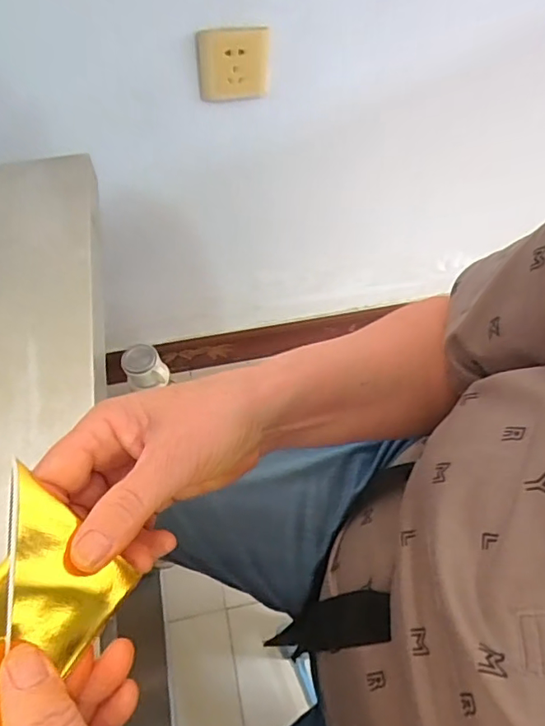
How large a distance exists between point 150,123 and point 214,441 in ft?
2.14

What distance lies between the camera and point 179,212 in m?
0.90

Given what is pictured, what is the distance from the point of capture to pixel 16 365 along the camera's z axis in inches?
13.25

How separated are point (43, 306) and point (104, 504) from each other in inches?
7.51

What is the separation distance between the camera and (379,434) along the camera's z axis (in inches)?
13.87

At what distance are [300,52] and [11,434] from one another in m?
0.57

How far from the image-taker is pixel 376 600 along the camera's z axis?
0.33m

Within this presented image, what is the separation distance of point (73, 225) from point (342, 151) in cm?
54.4

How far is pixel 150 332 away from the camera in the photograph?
1077mm

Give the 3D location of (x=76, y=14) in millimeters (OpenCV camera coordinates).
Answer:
(-234, -416, 623)

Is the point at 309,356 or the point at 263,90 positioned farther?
the point at 263,90

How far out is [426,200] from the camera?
3.194ft

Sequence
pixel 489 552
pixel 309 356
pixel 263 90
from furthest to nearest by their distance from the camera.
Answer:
1. pixel 263 90
2. pixel 309 356
3. pixel 489 552

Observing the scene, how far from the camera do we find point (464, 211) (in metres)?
1.01

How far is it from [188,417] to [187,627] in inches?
32.04

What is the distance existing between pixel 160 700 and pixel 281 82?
3.135 feet

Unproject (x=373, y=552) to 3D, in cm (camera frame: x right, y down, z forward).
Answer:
(7.0, 13.2, 36.3)

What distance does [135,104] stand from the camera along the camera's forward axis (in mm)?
730

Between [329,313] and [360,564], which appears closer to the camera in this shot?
[360,564]

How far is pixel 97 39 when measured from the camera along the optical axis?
2.122 ft

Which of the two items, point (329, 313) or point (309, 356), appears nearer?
point (309, 356)

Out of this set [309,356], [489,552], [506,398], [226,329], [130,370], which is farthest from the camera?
[226,329]

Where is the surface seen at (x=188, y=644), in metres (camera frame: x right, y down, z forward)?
(-0.147, 0.492, 0.909)
